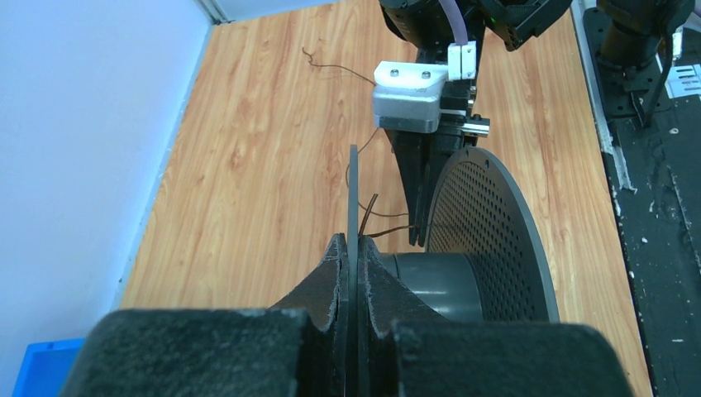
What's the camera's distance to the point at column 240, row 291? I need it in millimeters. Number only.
517

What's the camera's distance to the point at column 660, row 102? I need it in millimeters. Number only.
453

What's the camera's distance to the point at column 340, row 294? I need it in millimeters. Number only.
89

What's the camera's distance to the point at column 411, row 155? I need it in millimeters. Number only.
282

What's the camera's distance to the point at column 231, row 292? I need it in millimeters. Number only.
520

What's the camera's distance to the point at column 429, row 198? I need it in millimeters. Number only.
302

